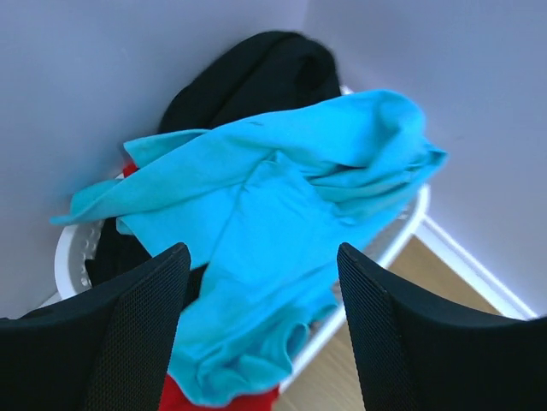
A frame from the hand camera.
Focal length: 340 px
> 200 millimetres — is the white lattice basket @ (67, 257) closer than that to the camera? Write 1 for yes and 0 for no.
0
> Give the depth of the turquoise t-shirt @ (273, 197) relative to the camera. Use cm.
28.7 centimetres
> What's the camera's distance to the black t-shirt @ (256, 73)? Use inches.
10.6 inches
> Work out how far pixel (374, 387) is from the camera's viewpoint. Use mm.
95 millimetres
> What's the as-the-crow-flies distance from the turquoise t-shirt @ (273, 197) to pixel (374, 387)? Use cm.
20.4 centimetres
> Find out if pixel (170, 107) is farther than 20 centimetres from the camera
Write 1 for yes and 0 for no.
1
